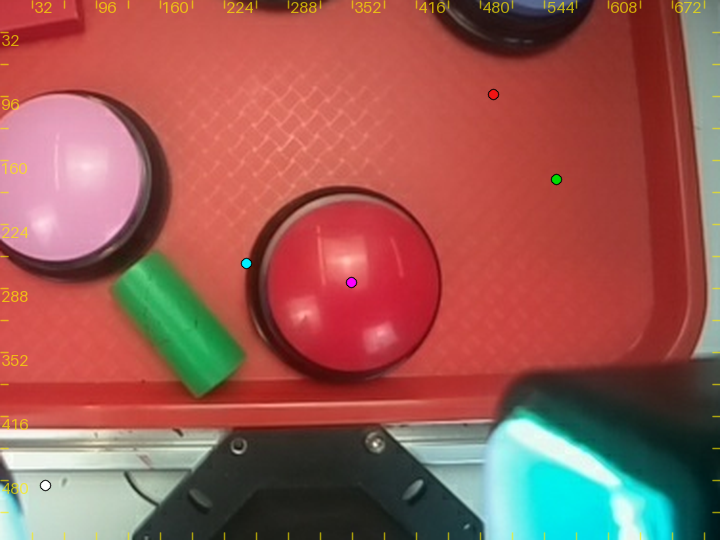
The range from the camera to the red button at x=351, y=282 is 10.1 inches.
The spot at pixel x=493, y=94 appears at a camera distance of 12.3 inches.
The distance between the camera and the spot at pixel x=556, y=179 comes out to 12.5 inches.
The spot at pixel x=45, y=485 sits 10.6 inches from the camera.
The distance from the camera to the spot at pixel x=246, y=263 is 11.3 inches.
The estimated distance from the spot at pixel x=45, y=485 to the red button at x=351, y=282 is 6.6 inches.
